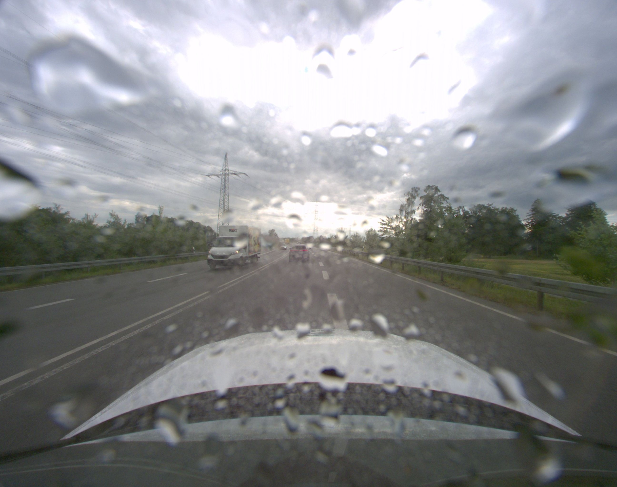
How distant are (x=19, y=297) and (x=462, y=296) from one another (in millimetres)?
13164

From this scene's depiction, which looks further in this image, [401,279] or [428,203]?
[428,203]

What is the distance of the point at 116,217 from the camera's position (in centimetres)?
2208

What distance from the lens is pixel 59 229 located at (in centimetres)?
1501

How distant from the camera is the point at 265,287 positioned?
26.7 feet

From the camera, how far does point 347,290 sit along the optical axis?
757 centimetres

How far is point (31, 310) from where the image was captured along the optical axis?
5.61 metres

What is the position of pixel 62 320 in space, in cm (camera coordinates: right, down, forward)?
(-506, 157, 466)

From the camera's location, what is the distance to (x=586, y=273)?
8831 millimetres

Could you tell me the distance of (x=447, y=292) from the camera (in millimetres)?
6952

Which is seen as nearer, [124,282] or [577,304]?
[577,304]

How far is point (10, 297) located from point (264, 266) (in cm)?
1067

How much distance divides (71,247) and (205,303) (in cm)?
1583

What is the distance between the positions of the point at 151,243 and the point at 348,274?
21572 mm

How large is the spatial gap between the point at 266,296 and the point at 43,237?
50.1 feet

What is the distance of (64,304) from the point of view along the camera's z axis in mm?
6209

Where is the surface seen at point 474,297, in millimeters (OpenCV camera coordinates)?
(4349, 1479, 6225)

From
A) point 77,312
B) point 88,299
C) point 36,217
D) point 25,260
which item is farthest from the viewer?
point 36,217

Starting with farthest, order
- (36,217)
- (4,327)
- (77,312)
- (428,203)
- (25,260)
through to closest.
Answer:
(428,203), (36,217), (25,260), (77,312), (4,327)

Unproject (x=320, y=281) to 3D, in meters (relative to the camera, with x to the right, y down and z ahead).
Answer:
(0.31, 1.58, 9.34)

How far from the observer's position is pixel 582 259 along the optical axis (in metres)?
8.82

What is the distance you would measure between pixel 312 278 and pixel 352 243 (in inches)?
1578
